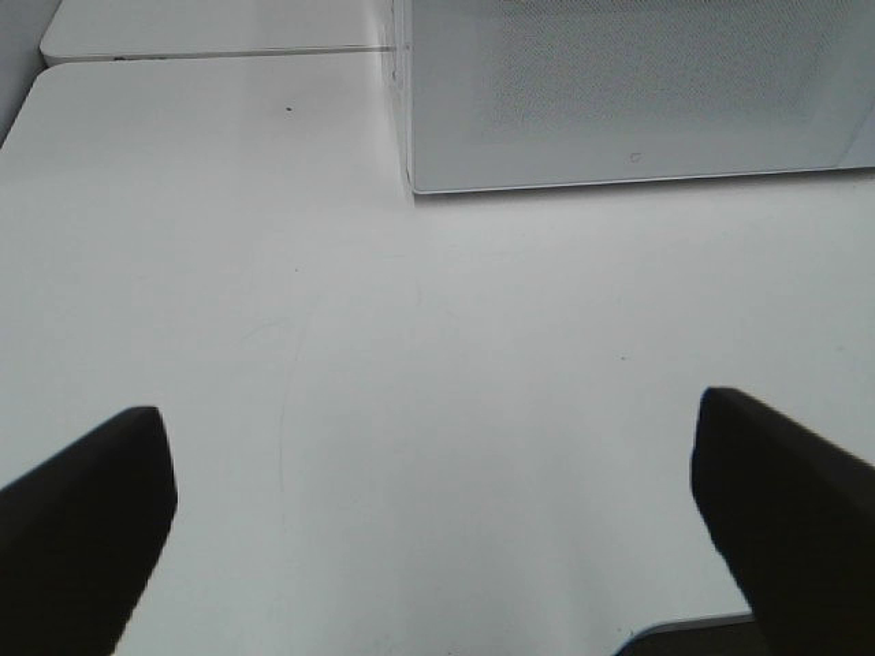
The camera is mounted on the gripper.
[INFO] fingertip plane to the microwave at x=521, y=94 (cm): 37.9
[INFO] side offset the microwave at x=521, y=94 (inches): 2.5 to the right
